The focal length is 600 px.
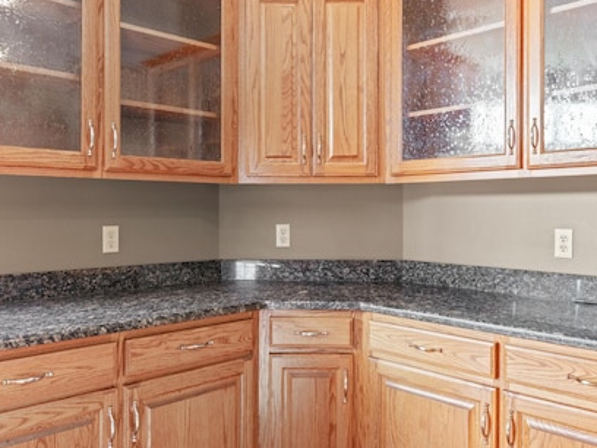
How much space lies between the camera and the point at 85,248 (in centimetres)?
242

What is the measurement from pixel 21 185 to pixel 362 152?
1.32 m

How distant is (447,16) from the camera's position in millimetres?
2297

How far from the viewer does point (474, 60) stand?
7.25ft

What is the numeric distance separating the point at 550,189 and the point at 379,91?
784 mm

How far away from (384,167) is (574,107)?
2.59ft

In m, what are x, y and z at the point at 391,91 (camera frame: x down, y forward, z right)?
(-0.54, 2.46, 0.38)

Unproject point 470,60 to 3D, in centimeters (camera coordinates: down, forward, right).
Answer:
(-61, 222, 64)

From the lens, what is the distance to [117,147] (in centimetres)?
216

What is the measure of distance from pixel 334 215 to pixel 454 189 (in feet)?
1.85

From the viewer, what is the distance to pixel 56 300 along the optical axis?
2212 millimetres

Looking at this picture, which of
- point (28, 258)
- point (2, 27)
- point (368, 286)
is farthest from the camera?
point (368, 286)

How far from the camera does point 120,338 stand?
1.84 meters

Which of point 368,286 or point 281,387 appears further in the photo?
point 368,286

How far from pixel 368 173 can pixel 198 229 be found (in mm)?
855

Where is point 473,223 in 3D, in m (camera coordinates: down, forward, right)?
(0.00, 2.56, 0.75)

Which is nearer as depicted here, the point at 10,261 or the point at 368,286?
the point at 10,261

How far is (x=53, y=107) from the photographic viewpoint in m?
2.02

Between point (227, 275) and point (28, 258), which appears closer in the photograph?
point (28, 258)

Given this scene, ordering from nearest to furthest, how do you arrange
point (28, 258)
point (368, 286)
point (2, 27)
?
point (2, 27) < point (28, 258) < point (368, 286)

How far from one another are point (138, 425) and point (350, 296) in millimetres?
893

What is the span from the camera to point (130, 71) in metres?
2.22

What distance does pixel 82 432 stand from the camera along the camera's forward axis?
5.76 ft
